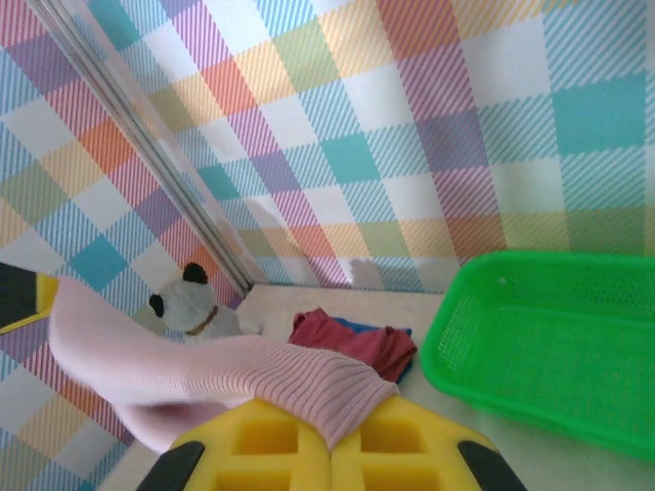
Q1. The surface at x=47, y=383 or the surface at x=643, y=355: which one is nearer the camera?
A1. Pretty sure it's the surface at x=643, y=355.

Q2. The surface at x=390, y=68 or the surface at x=454, y=439: which one is nearer the camera?
A2. Pretty sure it's the surface at x=454, y=439.

Q3. The surface at x=593, y=454 or the surface at x=380, y=204: which one is nearer the camera?
A3. Pretty sure it's the surface at x=593, y=454.

Q4. depth of the surface at x=426, y=62
A4. Around 521 millimetres.

